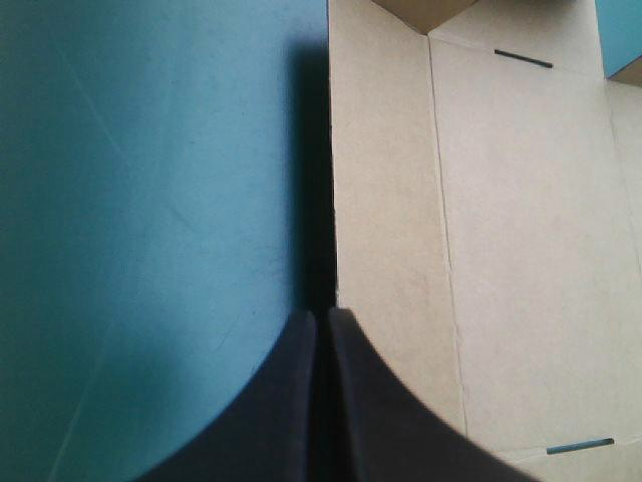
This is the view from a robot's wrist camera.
### is the box seen at column 502, row 231 on the gripper's right side
Return JSON.
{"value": true}

### Along the gripper's pointing direction, would the box seen at column 502, row 231 lie beyond a 13 centimetres advance? Return JSON.
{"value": true}

